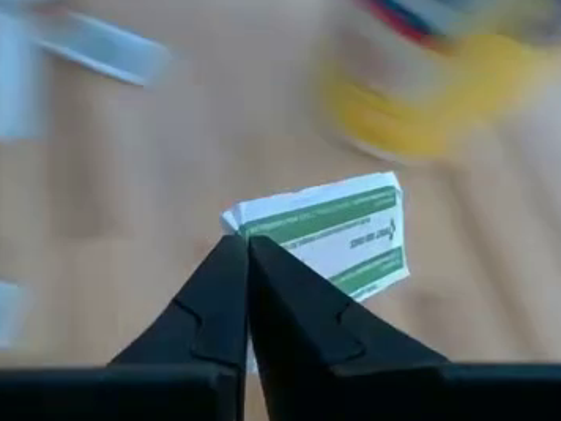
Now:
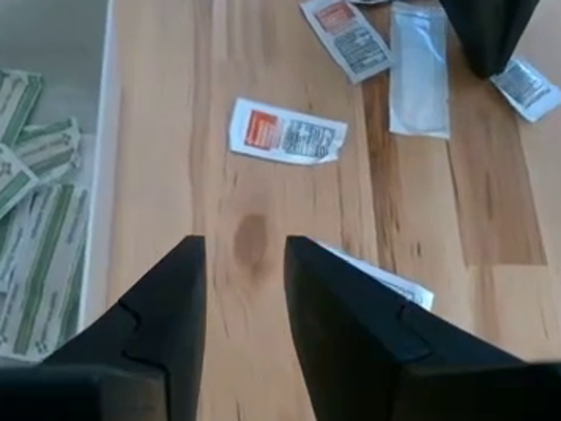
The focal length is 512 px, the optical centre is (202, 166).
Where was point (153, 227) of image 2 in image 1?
out of view
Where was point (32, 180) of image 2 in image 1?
out of view
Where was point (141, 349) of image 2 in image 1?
on the gripper
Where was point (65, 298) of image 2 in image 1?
out of view
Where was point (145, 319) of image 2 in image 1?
on the gripper
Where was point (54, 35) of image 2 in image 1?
out of view
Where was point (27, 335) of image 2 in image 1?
out of view
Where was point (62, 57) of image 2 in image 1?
out of view
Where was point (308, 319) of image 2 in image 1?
on the gripper
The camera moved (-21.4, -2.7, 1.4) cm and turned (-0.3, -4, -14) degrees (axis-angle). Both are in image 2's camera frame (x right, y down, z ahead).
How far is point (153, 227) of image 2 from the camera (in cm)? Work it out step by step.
In image 1: out of view, so can't triangulate
Depth by eye ≈ 26.6 cm
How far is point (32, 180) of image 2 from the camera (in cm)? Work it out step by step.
In image 1: out of view, so can't triangulate
Depth by eye ≈ 25.9 cm
